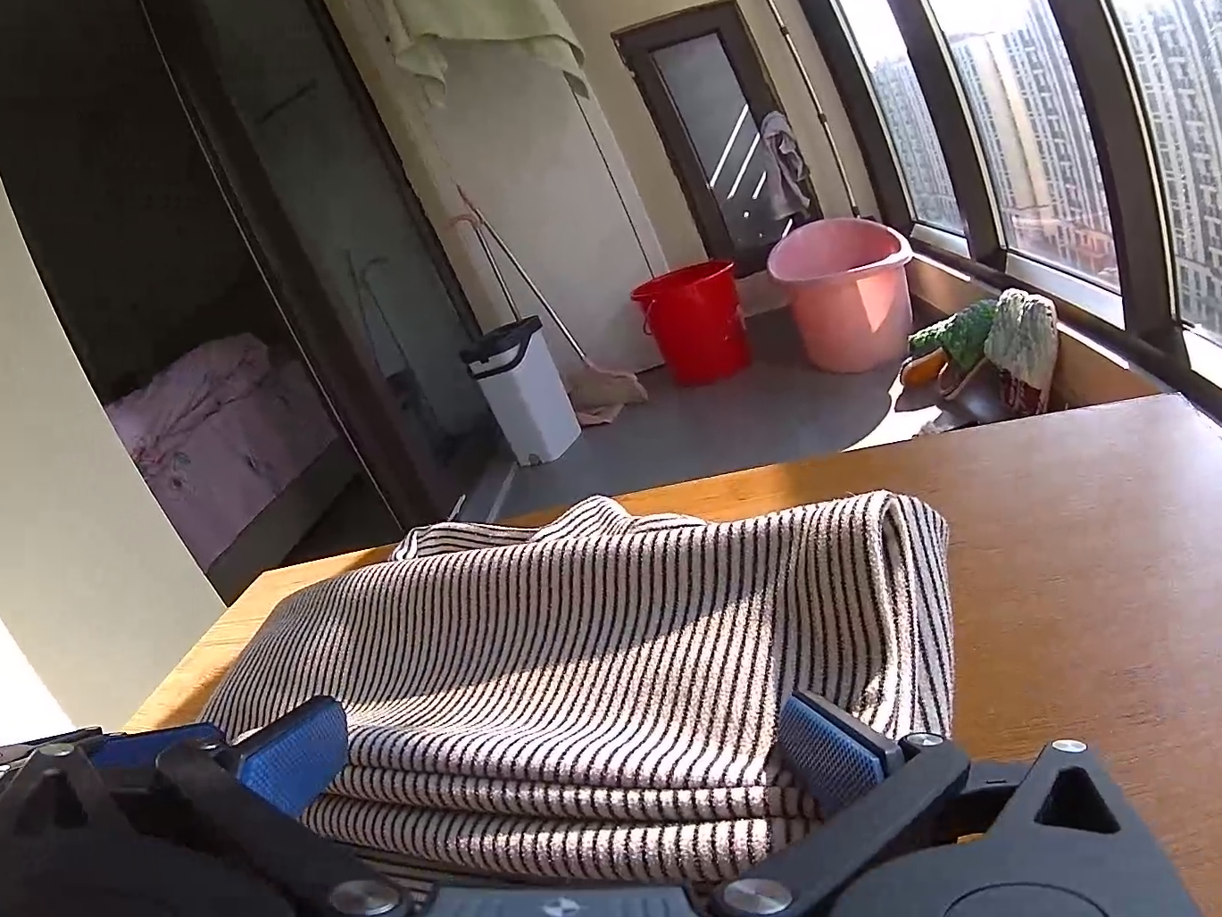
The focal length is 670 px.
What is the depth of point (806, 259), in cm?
181.3
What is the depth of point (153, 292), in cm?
158.1
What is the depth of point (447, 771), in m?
0.161
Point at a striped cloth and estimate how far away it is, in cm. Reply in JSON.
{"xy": [560, 698], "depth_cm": 16.7}
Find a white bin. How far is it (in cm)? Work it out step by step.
Pixel: (515, 372)
Endpoints: (497, 330), (559, 456)
Apparent size = sqrt((559 - 497)^2 + (456 - 330)^2) = 140 px
Physical size: about 41.8 cm
Distance = focal length * physical size / apparent size = 670 * 41.8 / 140 = 200.0 cm
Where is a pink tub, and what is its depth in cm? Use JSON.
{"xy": [832, 251], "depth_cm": 178.7}
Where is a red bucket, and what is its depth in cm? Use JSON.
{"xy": [694, 308], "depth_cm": 188.4}
